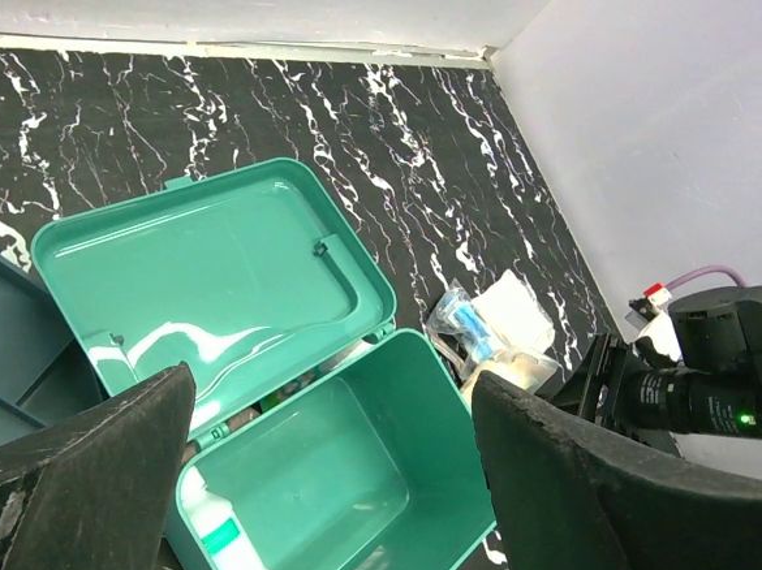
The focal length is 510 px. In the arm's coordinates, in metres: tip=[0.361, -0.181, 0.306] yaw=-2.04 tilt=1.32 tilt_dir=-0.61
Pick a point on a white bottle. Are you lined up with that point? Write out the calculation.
White bottle: pixel (212, 519)
Going straight down, the gripper lands at: (147, 476)
Gap right in the picture ≈ 0.040 m
Gap up in the picture ≈ -0.030 m
Picture right, in the arm's axes = (cos(yaw), sin(yaw)) = (cos(-2.04), sin(-2.04)) = (-0.452, -0.892)
Picture up, in the arm's axes = (-sin(yaw), cos(yaw)) = (0.892, -0.452)
Move = gap right × picture right + gap up × picture up = 0.040 × (-0.452, -0.892) + (-0.030) × (0.892, -0.452) = (-0.045, -0.022) m
New position = tip + move = (0.361, -0.181) + (-0.045, -0.022) = (0.316, -0.203) m
Distance to move = √((-0.045)² + (-0.022)²) = 0.050 m
Lined up (within 0.02 m)? 0.050 ≥ 0.02, so no
